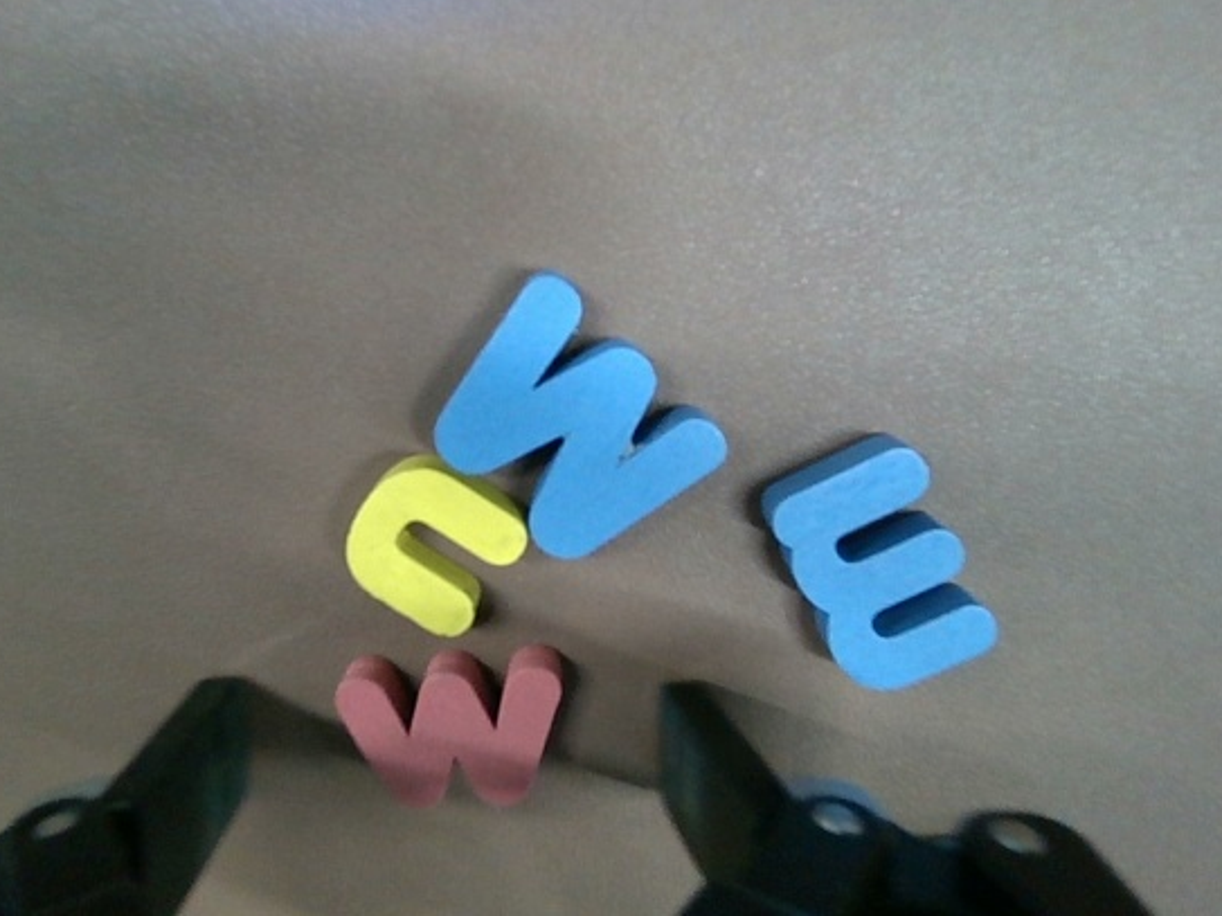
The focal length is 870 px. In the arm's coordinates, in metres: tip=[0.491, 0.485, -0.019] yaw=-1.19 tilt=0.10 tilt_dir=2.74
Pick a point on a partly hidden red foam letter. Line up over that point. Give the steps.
Partly hidden red foam letter: at (410, 752)
Where the gripper would land: (456, 696)
Offset right in the picture: about -0.006 m
Offset up in the picture: about 0.001 m
Picture right, in the arm's axes = (cos(yaw), sin(yaw)) = (cos(-1.19), sin(-1.19)) = (0.372, -0.928)
Picture up, in the arm's axes = (-sin(yaw), cos(yaw)) = (0.928, 0.372)
Move = offset right * picture right + offset up * picture up = -0.006 * (0.372, -0.928) + 0.001 * (0.928, 0.372) = (-0.001, 0.006) m
Target = tip + move = (0.491, 0.485) + (-0.001, 0.006) = (0.490, 0.491) m
Length of the move = sqrt((-0.001)^2 + 0.006^2) = 0.006 m
Lined up already (within 0.02 m)? 0.006 < 0.02, so yes
